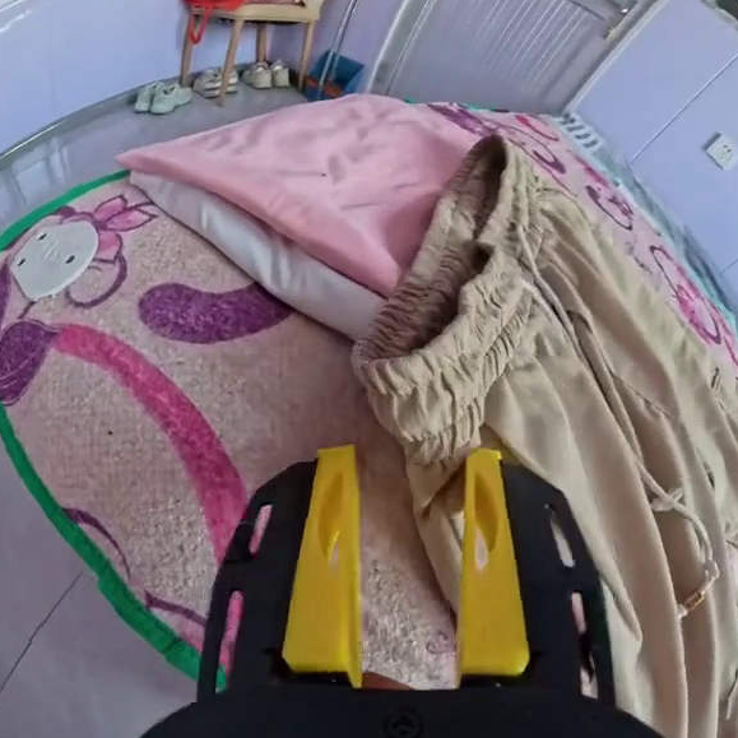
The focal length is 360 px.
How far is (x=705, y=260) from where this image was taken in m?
0.856

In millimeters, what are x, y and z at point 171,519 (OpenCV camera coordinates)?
(-92, 63, 140)

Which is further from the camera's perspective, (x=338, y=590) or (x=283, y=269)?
(x=283, y=269)

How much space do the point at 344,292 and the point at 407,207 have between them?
113 mm

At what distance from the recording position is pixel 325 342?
199 millimetres

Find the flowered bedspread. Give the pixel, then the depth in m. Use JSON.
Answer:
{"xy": [116, 386], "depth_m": 0.156}

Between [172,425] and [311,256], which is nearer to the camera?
[172,425]

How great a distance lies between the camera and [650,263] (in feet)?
1.730

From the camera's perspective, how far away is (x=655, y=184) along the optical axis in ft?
3.199

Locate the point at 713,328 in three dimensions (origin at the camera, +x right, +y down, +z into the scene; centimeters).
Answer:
(72.0, -13.4, 54.5)

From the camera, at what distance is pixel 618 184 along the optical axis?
736 mm

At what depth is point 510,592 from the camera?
6.1 cm

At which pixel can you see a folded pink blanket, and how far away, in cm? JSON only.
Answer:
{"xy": [333, 170], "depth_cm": 25.0}

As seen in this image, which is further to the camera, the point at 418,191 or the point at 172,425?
the point at 418,191

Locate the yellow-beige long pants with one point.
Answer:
[588,399]

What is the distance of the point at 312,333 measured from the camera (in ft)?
0.655

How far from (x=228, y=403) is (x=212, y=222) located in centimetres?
11.3

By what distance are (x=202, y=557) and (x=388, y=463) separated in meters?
0.100

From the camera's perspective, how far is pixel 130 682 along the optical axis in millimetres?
106

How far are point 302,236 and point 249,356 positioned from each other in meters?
0.069
